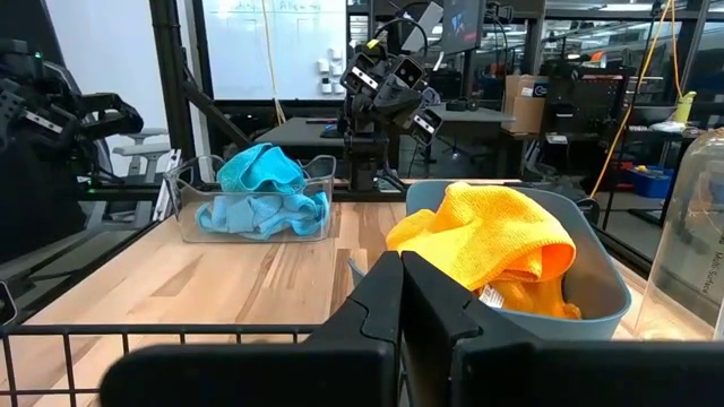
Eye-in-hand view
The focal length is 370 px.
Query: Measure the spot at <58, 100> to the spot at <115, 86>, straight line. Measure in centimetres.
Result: 233.4 centimetres or so.
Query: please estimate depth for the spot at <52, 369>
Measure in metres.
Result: Its depth is about 0.324 metres.
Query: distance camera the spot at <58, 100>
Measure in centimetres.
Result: Roughly 63.7 centimetres.
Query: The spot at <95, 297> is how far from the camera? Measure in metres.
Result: Maybe 0.432 metres.
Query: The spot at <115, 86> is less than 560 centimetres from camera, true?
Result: yes
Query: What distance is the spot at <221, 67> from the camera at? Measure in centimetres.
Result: Around 326.0 centimetres.
